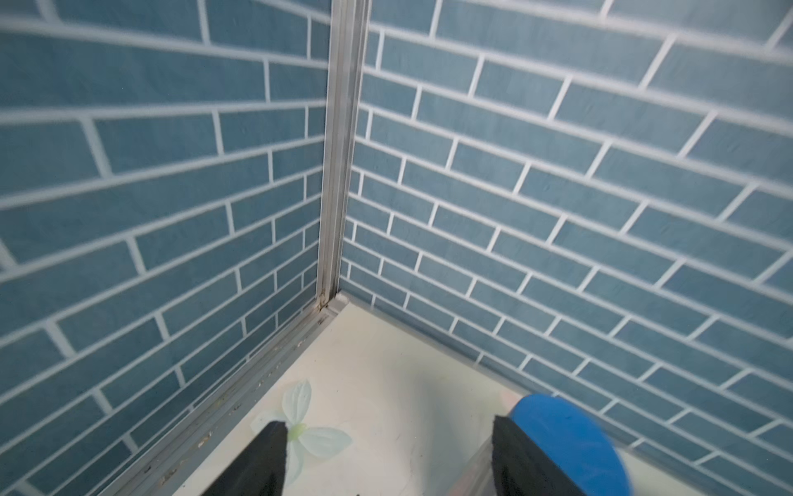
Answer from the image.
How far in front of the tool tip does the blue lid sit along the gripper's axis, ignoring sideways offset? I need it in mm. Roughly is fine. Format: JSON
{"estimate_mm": 51}

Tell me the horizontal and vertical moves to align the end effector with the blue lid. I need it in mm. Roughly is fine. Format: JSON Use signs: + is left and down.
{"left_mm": -108, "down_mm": 75}

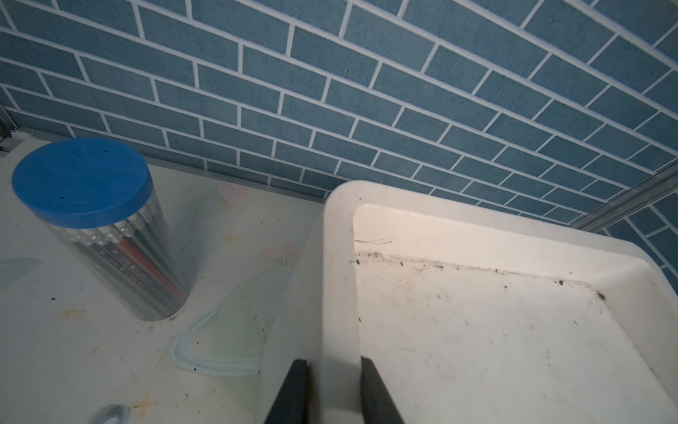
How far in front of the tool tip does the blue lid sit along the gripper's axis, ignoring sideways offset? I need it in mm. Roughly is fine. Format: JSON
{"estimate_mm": 90}

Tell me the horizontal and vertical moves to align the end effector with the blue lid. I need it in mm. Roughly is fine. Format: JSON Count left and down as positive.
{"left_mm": 164, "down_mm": -42}

